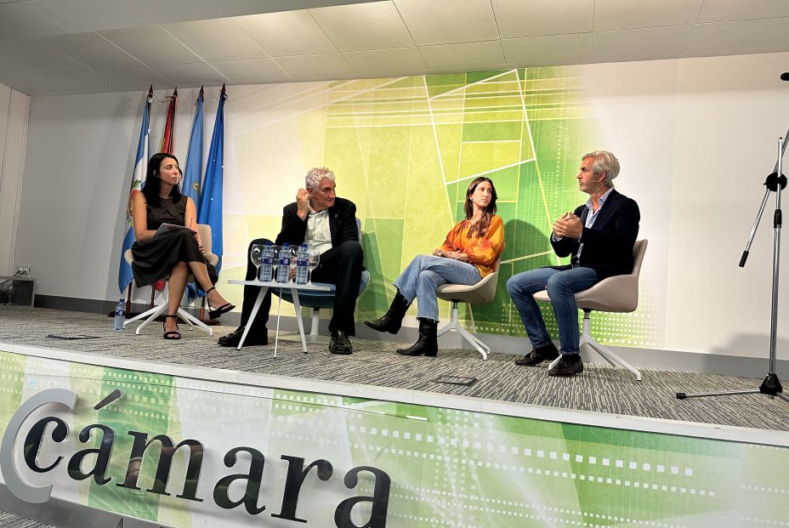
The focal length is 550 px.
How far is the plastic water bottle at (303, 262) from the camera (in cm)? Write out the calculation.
Endpoints: (303, 244), (301, 285)
Physical size ~ 23.0 cm
Size in pixels = sqrt((303 - 301)**2 + (285 - 244)**2) = 41 px
Depth = focal length * physical size / size in pixels = 550 * 23.0 / 41 = 308.5 cm
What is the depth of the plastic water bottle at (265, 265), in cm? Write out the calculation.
Endpoints: (268, 244), (265, 282)
Physical size ~ 22.4 cm
Size in pixels = sqrt((268 - 265)**2 + (282 - 244)**2) = 38 px
Depth = focal length * physical size / size in pixels = 550 * 22.4 / 38 = 324.2 cm
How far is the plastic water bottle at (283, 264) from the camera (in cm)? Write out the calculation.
Endpoints: (285, 244), (282, 283)
Physical size ~ 22.3 cm
Size in pixels = sqrt((285 - 282)**2 + (283 - 244)**2) = 39 px
Depth = focal length * physical size / size in pixels = 550 * 22.3 / 39 = 314.5 cm
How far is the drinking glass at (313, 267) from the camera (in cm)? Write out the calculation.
Endpoints: (313, 248), (313, 282)
Physical size ~ 20.0 cm
Size in pixels = 282 - 248 = 34 px
Depth = focal length * physical size / size in pixels = 550 * 20.0 / 34 = 323.5 cm
